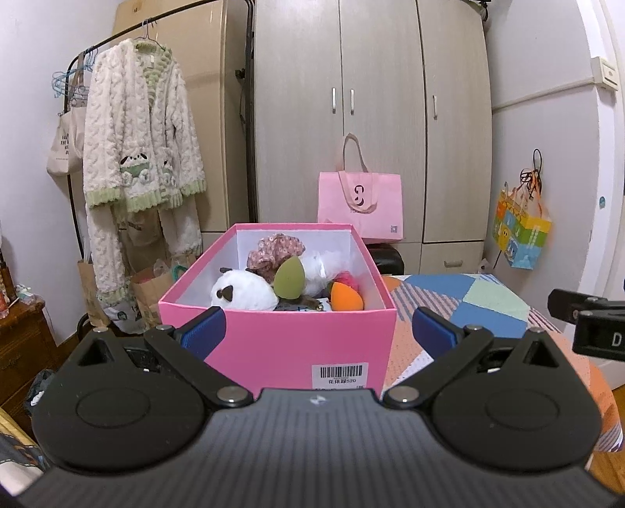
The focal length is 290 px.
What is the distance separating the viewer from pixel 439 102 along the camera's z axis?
1058mm

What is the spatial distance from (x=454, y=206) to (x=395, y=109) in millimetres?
493

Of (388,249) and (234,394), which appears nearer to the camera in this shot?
(234,394)

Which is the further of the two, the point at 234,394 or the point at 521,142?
the point at 521,142

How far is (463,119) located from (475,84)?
19.7 cm

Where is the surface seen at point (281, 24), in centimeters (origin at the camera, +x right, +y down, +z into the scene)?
(-14.0, -89.5, 95.7)

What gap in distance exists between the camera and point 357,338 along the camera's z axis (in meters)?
0.227

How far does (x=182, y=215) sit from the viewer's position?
118.9 centimetres

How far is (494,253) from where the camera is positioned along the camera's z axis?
1.178 metres

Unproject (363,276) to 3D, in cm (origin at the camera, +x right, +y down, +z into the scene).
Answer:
(6.2, 4.5, 37.2)

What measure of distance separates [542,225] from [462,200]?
1.516 ft

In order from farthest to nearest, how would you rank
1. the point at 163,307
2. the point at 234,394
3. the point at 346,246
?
the point at 346,246 → the point at 163,307 → the point at 234,394

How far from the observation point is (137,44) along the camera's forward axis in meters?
0.718

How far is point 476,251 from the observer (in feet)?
4.123

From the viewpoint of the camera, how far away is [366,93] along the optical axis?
1049 millimetres

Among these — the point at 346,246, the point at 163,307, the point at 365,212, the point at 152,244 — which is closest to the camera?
the point at 163,307

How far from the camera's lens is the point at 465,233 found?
1.228 m

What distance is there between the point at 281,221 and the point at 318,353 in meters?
0.985

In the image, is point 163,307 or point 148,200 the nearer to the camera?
point 163,307

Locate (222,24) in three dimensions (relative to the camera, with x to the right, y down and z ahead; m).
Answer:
(-0.430, -1.002, 1.023)

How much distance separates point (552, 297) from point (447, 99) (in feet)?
3.898

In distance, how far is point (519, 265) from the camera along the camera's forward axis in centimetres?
83.7

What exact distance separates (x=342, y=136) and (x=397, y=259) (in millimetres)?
521
